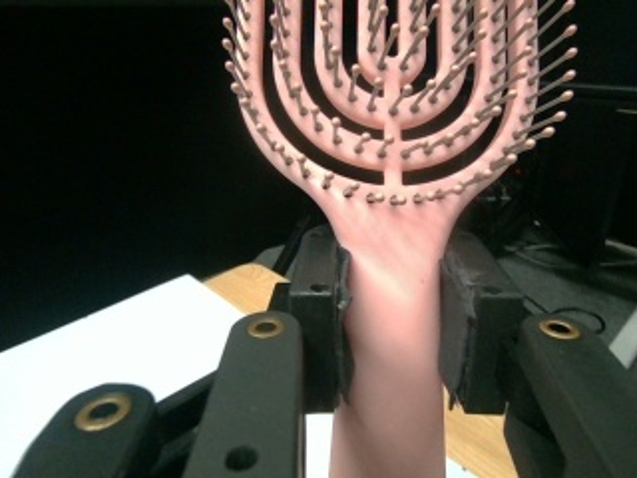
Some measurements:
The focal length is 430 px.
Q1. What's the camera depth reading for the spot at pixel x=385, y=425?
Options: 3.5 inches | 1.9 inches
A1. 3.5 inches

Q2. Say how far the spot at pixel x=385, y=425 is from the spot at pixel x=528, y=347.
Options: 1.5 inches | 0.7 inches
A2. 1.5 inches

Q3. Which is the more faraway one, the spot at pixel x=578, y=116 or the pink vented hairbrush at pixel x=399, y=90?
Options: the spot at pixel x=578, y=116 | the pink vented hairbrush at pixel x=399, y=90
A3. the spot at pixel x=578, y=116

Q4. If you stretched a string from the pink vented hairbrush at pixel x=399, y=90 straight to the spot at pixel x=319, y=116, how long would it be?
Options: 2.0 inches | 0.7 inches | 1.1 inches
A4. 0.7 inches

